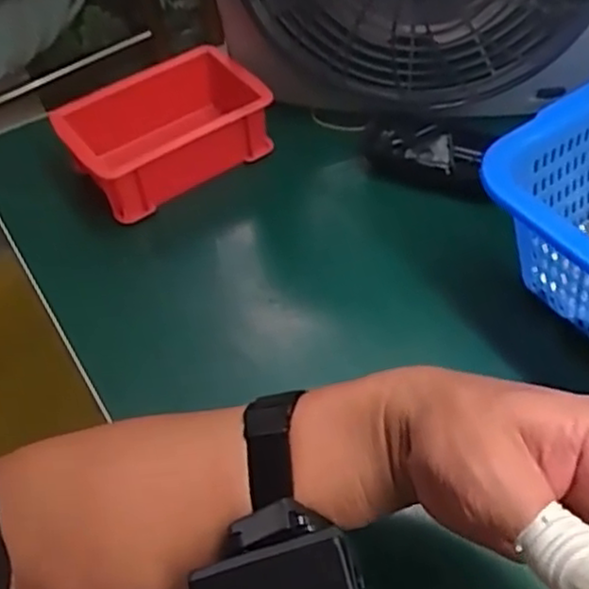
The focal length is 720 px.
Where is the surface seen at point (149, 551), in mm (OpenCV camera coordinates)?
(-66, 118, 329)

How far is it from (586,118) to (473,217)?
0.407ft

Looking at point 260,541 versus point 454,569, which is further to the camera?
point 454,569

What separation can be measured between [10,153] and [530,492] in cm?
50.8

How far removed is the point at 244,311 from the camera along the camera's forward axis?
1.965 feet

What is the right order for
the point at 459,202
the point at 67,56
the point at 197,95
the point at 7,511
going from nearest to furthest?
1. the point at 7,511
2. the point at 459,202
3. the point at 197,95
4. the point at 67,56

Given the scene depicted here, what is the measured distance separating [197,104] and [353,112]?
0.135 metres

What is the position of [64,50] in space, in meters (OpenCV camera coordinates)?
(-0.515, -0.548, 1.633)

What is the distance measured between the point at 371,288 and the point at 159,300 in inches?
6.86

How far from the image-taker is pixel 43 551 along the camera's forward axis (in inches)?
13.56

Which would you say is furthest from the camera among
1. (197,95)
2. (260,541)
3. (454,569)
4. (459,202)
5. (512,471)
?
(197,95)

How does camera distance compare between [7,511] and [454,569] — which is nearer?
[7,511]

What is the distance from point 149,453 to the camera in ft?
1.152

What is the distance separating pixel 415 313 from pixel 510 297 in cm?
7.6

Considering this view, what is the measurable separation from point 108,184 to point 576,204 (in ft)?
1.070

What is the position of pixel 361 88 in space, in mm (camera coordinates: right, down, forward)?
(56, -174, 607)

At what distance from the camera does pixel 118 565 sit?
1.096ft

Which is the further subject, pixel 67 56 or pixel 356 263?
pixel 67 56

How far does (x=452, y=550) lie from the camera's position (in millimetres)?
401

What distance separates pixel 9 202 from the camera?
584mm

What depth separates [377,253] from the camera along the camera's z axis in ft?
1.865

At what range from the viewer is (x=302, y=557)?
0.292 meters

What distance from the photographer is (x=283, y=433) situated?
327mm
